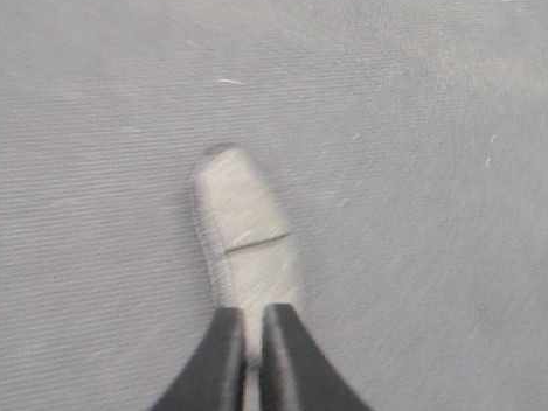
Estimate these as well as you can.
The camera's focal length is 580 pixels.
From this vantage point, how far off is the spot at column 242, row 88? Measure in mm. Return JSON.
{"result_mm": 304}
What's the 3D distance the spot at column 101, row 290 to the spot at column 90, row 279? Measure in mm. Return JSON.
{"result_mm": 7}
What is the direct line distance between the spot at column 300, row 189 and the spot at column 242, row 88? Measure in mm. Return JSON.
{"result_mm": 65}
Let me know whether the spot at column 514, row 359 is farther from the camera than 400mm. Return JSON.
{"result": false}
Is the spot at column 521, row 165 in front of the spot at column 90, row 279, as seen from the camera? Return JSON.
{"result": false}
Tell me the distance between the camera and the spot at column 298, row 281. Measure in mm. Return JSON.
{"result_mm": 252}
